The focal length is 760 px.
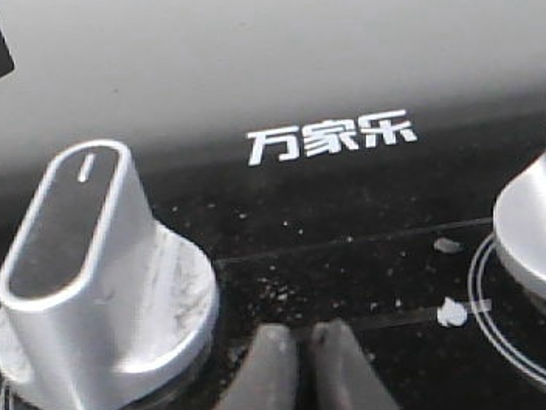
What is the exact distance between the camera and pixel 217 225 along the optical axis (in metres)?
0.20

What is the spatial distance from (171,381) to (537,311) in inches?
3.07

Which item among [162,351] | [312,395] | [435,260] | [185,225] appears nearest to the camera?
[312,395]

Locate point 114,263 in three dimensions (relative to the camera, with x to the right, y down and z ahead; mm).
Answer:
(-30, 11, 145)

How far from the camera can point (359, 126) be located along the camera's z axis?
227 mm

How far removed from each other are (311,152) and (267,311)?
6.0 cm

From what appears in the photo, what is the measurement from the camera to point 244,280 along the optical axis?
0.18m

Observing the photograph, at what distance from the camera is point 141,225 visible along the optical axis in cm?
16.4

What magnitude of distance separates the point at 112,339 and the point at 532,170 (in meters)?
0.10

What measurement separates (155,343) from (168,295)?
13mm

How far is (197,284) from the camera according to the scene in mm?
164

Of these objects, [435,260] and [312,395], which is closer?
[312,395]

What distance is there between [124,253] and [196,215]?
0.183 feet

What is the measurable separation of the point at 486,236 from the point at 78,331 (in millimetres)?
98

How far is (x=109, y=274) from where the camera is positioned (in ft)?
0.47

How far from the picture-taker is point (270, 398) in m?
0.09

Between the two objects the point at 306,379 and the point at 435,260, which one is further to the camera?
the point at 435,260

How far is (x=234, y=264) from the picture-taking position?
18.9 centimetres

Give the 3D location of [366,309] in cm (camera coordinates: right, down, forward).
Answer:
(2.1, 2.3, 17.1)

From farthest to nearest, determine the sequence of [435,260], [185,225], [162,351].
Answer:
[185,225] > [435,260] > [162,351]

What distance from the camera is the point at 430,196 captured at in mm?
197

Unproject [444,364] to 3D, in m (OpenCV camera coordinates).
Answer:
(0.035, 0.032, 0.157)
